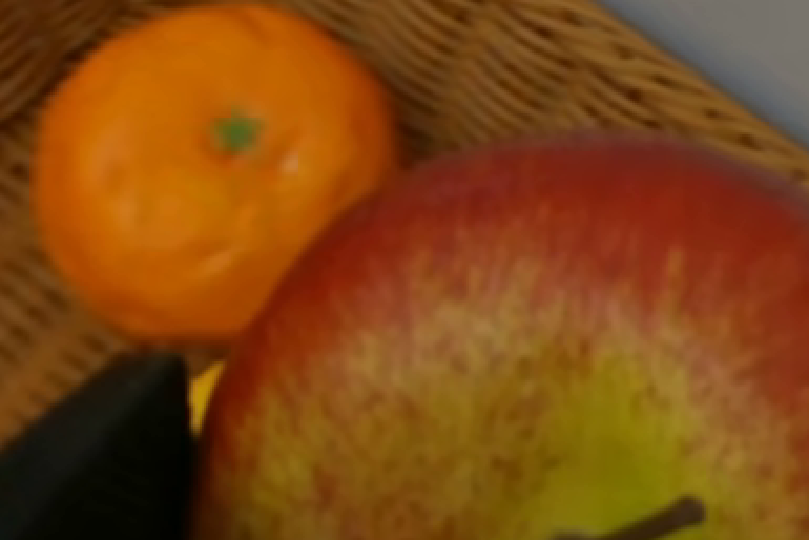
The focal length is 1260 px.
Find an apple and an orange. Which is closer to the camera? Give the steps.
Apple: pixel (599, 400), depth ≈ 9.9 cm
Orange: pixel (211, 169), depth ≈ 24.9 cm
Depths: 9.9 < 24.9
Closer to the camera: apple
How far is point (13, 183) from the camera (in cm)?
29.0
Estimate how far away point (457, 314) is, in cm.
10.2
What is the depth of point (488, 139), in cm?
30.6
